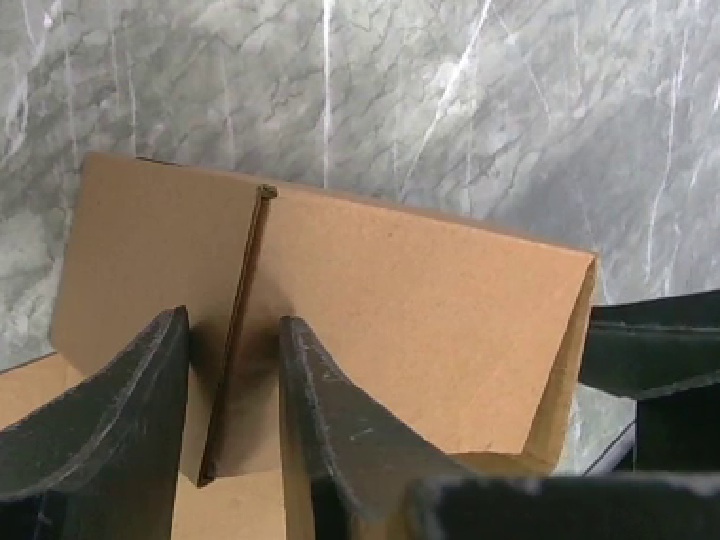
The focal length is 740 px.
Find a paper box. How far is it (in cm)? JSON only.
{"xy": [455, 317], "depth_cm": 17.6}
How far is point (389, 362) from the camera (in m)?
0.167
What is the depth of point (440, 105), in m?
0.297
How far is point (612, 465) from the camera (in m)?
0.420
